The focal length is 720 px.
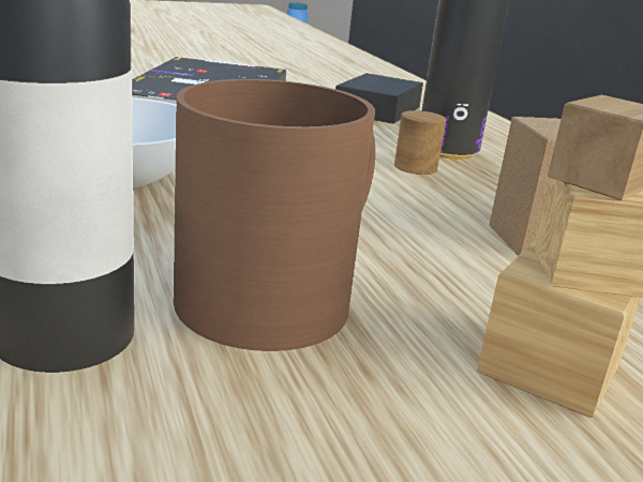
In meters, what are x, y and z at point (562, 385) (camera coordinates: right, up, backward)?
(0.096, -0.057, -0.293)

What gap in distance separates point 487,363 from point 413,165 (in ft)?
0.87

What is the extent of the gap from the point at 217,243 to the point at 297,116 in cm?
8.9

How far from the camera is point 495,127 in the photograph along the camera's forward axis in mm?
705

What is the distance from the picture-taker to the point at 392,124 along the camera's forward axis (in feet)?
2.23

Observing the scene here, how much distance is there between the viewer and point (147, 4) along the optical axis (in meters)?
1.31

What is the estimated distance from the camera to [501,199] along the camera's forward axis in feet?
1.49

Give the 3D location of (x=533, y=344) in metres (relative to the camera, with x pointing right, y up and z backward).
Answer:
(0.085, -0.041, -0.295)

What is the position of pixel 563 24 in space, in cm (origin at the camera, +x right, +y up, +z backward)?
(30.6, 27.5, -93.7)

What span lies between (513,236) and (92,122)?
0.889 ft

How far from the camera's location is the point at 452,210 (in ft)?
1.61

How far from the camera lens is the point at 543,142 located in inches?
15.82

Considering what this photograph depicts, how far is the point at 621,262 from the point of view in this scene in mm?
280

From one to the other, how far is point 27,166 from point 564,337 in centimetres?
21.0

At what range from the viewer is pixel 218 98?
335mm

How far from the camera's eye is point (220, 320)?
30.8 centimetres
